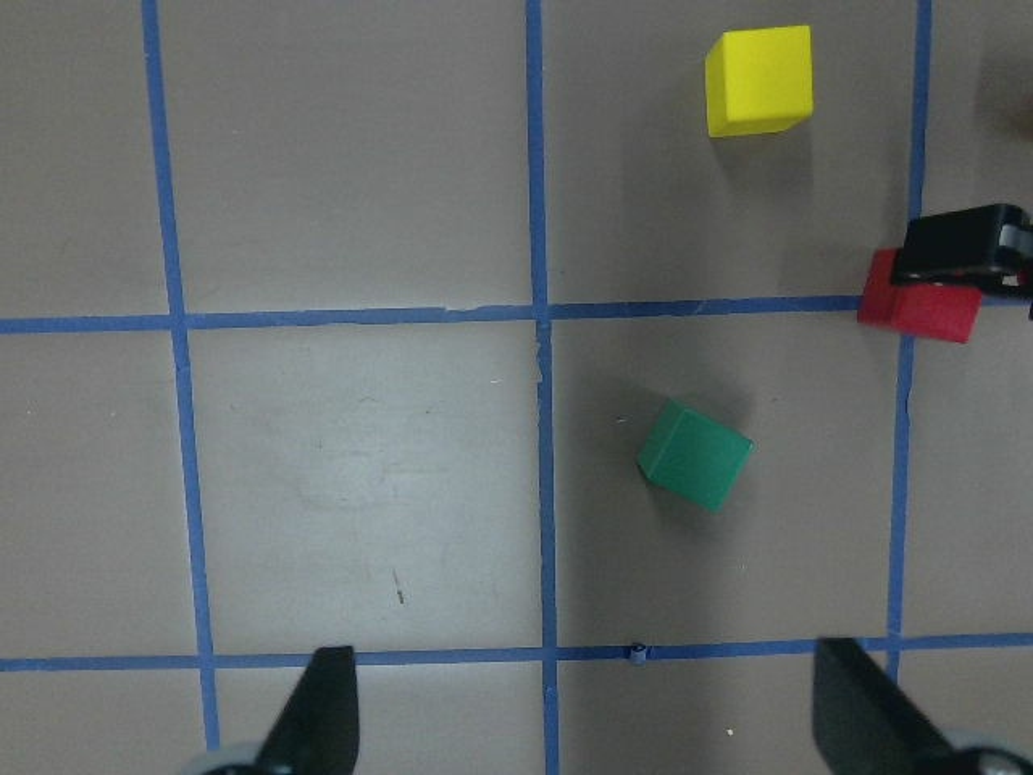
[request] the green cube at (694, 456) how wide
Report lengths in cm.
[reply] ~5.7 centimeters
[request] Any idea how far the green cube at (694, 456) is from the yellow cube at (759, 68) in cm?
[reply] ~22.6 centimeters
